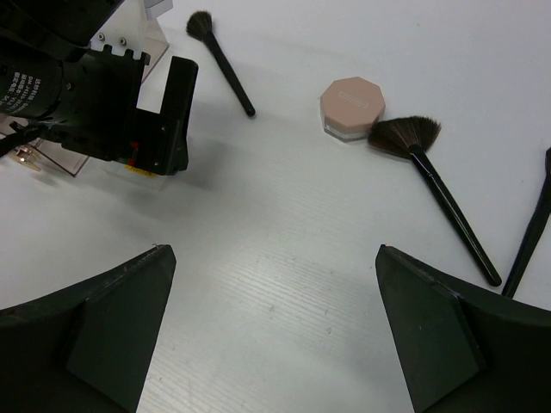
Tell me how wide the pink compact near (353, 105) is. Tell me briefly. Roughly 6.5 cm.
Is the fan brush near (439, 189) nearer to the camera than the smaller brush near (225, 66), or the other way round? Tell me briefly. The fan brush, it seems.
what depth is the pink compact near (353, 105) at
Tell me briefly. Maybe 34.8 cm.
